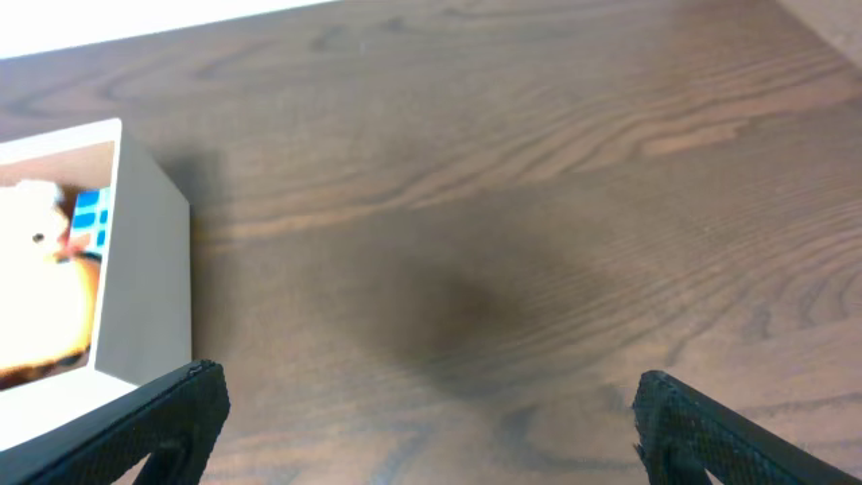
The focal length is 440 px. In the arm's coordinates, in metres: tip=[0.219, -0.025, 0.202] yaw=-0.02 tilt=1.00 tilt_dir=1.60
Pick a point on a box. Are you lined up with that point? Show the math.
Box: pixel (88, 156)
Where the gripper would land if it went straight down: (449, 478)
Gap right in the image: about -0.260 m
Gap up in the image: about 0.200 m
Image right, in the arm's axes = (cos(yaw), sin(yaw)) = (cos(-0.02), sin(-0.02)) = (1.000, -0.020)
Image up, in the arm's axes = (-sin(yaw), cos(yaw)) = (0.020, 1.000)
Move = gap right * image right + gap up * image up = -0.260 * (1.000, -0.020) + 0.200 * (0.020, 1.000) = (-0.256, 0.205) m
New position = tip + move = (0.219, -0.025) + (-0.256, 0.205) = (-0.037, 0.180) m
Length of the move = sqrt((-0.256)^2 + 0.205^2) = 0.328 m
Lined up (within 0.02 m)? 0.328 >= 0.02, so no
